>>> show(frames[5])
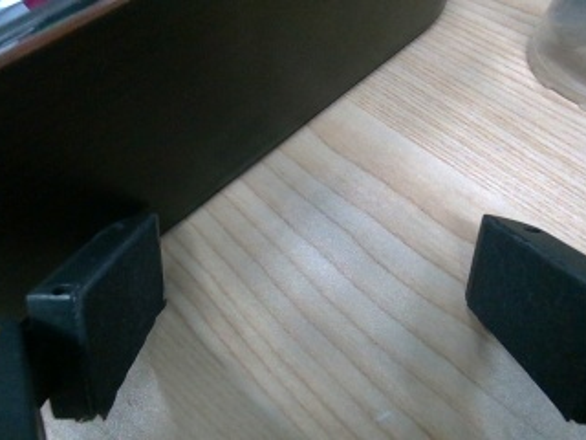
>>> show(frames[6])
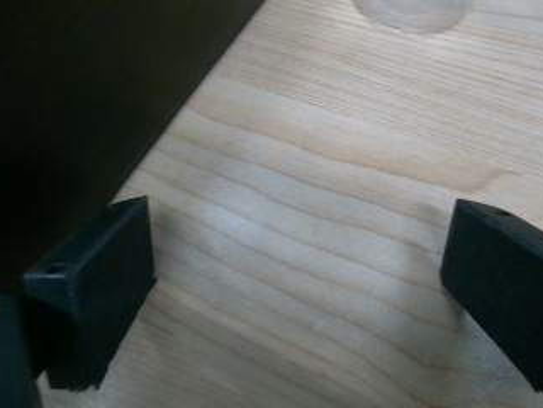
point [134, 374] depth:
9.0 cm
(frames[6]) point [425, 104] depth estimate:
13.1 cm
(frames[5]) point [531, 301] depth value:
7.4 cm
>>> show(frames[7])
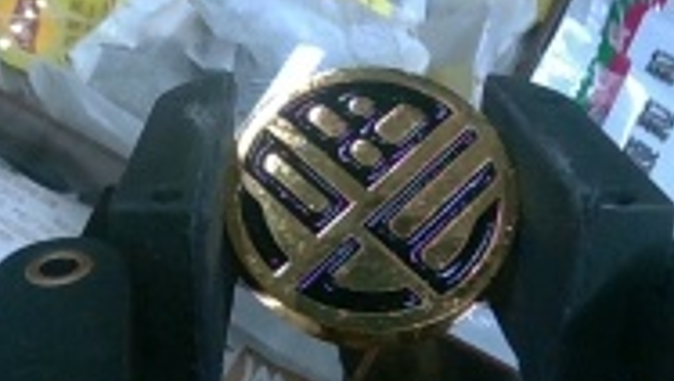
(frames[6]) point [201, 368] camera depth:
9.1 cm
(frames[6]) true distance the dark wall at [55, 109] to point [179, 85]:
4.9 cm
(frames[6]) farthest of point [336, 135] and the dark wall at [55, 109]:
point [336, 135]
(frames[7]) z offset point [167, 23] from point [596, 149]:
8.4 cm
